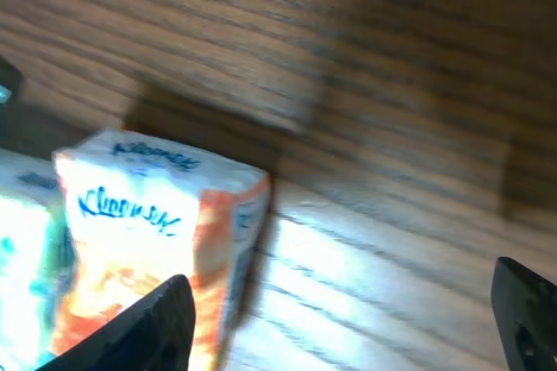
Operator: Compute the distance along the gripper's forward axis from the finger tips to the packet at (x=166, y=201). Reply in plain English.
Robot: To be level with the packet at (x=166, y=201), the gripper must still advance 10 millimetres.
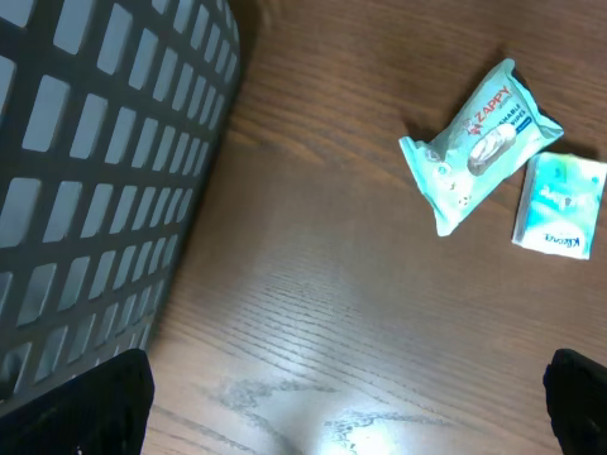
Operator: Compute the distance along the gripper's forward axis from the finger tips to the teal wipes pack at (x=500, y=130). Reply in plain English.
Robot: To be level with the teal wipes pack at (x=500, y=130), the gripper must still advance 227 millimetres.
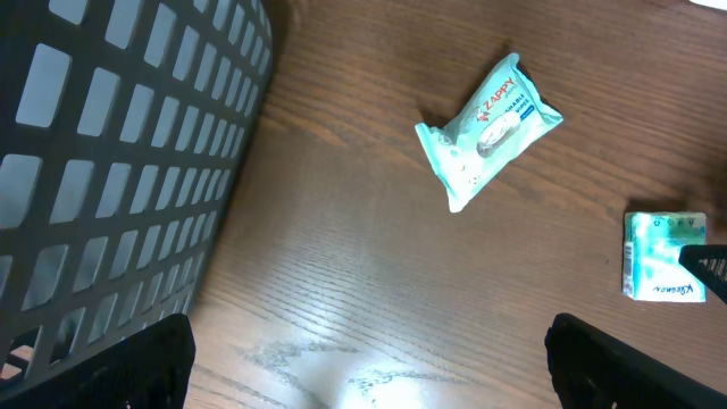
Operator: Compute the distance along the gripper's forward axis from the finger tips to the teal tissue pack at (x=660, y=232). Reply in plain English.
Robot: To be level with the teal tissue pack at (x=660, y=232), the gripper must still advance 192 millimetres.
